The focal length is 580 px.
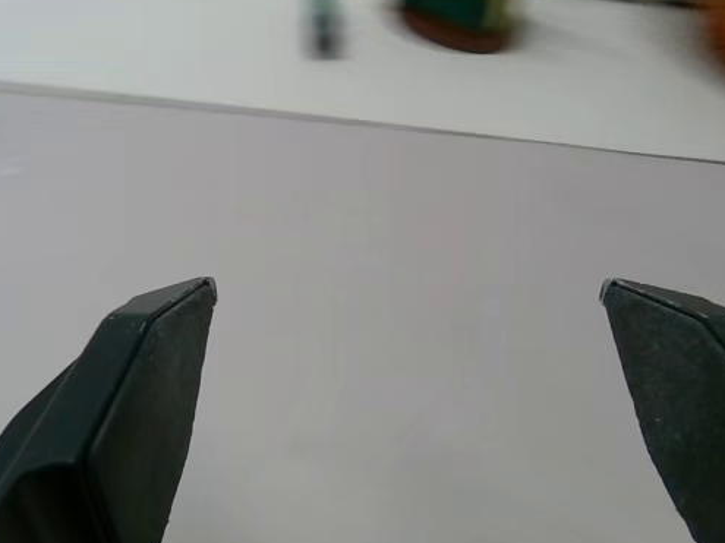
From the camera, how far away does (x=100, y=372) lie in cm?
6.7

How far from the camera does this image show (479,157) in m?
0.303

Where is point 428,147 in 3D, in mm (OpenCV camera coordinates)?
(35, -66, 304)

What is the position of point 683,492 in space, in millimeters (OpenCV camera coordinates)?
(45, 31, 80)

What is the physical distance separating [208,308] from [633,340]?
0.234 ft

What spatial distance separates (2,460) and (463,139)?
287 mm

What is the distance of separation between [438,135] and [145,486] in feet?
0.893

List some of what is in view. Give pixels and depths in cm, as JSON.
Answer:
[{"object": "green-handled screwdriver", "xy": [321, 16], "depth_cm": 40.1}]

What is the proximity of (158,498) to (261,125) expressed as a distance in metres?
0.252

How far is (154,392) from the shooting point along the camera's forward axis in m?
0.072

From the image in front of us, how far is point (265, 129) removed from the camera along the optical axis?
299 mm

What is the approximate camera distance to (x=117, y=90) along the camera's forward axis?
1.014ft

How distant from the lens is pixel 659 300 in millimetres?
87

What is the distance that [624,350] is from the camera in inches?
3.83

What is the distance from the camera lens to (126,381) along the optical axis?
0.216 ft
